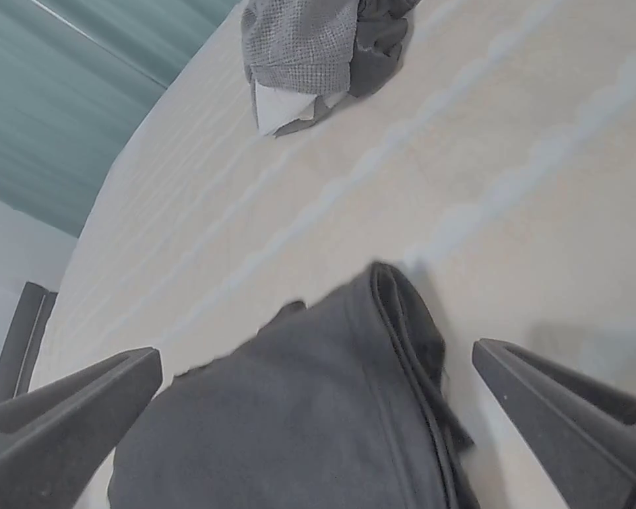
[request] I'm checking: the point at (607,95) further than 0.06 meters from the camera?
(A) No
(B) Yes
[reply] (B)
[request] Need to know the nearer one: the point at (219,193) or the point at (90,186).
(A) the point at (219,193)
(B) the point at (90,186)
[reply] (A)
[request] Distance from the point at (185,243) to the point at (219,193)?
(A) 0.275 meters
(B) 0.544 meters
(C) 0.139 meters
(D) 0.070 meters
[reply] (D)
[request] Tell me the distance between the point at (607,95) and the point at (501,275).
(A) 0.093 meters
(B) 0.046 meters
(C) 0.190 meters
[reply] (A)
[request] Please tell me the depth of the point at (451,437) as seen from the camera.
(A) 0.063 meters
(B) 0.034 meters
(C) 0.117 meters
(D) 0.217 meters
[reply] (C)
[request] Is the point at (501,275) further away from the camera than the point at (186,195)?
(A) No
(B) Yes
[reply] (A)
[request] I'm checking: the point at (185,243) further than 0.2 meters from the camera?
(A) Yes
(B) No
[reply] (A)
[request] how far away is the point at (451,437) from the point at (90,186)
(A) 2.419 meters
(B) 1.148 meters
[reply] (A)
